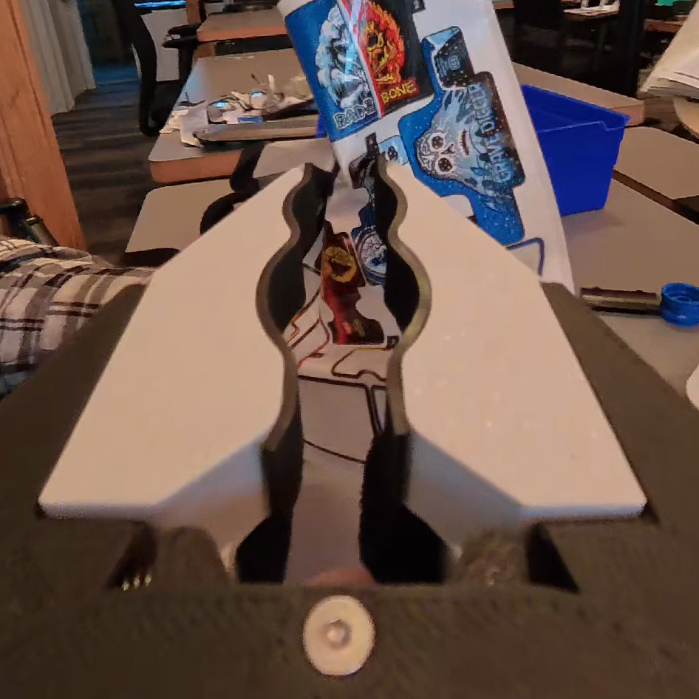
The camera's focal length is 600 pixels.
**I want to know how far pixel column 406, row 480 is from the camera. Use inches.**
That's 3.2 inches.

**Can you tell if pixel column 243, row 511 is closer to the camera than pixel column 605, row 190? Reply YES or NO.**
YES

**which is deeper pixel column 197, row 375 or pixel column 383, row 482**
That would be pixel column 383, row 482.

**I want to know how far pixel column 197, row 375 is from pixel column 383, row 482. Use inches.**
10.4 inches

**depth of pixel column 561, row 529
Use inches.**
It's 2.6 inches away.

